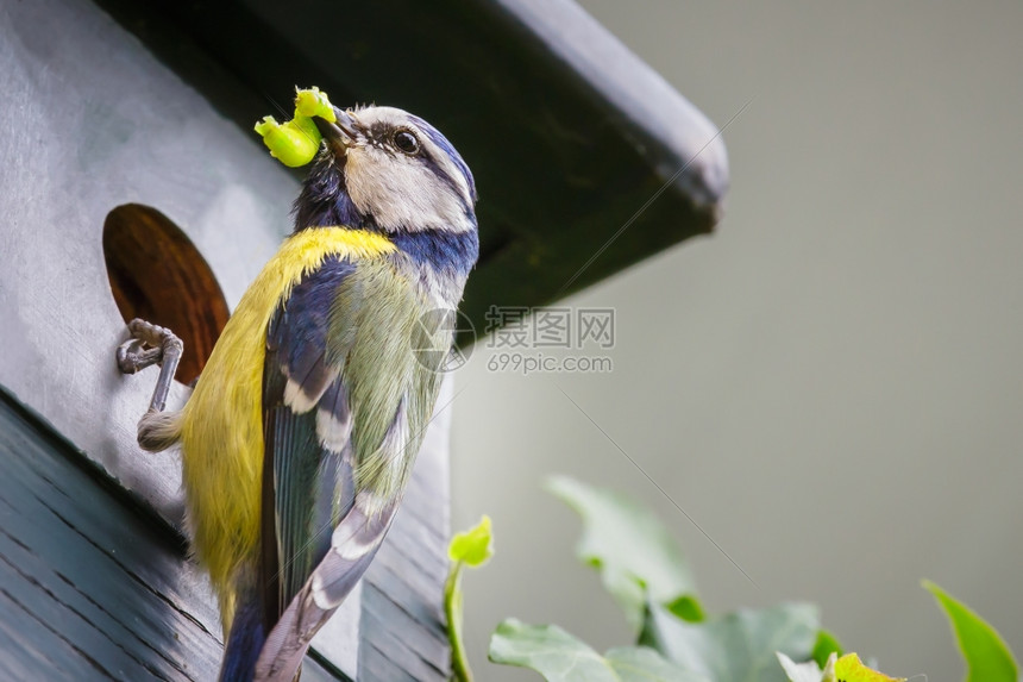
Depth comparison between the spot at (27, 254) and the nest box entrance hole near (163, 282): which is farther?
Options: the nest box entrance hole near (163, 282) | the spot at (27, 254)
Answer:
the nest box entrance hole near (163, 282)
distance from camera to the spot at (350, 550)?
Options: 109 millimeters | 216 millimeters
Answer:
216 millimeters
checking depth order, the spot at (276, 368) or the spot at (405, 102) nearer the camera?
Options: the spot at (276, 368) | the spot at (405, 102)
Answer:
the spot at (276, 368)
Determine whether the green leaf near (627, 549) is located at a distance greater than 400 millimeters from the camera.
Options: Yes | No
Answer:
No
